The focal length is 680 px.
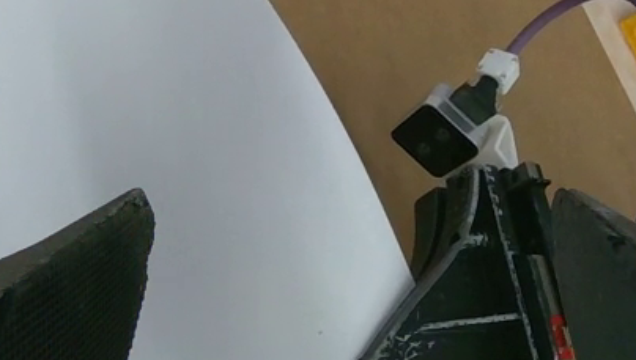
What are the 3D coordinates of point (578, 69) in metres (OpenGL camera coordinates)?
(0.228, 0.096, -0.576)

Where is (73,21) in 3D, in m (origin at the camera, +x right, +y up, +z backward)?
(-0.135, 0.089, -0.377)

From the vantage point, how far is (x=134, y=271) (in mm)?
139

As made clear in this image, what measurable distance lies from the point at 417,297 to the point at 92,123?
19.9 centimetres

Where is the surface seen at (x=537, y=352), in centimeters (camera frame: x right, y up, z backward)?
(9.7, -7.6, -30.1)

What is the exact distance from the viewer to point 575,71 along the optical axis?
572mm

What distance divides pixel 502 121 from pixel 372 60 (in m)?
0.129

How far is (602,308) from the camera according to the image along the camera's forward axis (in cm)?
11.9

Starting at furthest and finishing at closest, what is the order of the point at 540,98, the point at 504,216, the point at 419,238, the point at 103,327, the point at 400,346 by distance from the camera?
the point at 540,98
the point at 419,238
the point at 504,216
the point at 400,346
the point at 103,327

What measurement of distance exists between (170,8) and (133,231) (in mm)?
297

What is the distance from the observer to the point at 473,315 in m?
0.306

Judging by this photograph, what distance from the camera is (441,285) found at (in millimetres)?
308

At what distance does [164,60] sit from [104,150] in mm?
64

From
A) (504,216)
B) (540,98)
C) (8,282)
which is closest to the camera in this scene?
(8,282)

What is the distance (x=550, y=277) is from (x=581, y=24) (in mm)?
357

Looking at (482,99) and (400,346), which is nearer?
(400,346)

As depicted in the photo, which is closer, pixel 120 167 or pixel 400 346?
pixel 400 346

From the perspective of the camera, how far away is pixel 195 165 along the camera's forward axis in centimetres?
38.9

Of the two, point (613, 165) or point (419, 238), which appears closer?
point (419, 238)

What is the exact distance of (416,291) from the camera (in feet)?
0.996

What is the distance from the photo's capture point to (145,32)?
396 mm

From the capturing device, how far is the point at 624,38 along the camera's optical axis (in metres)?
0.618

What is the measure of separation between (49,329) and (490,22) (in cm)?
49.3
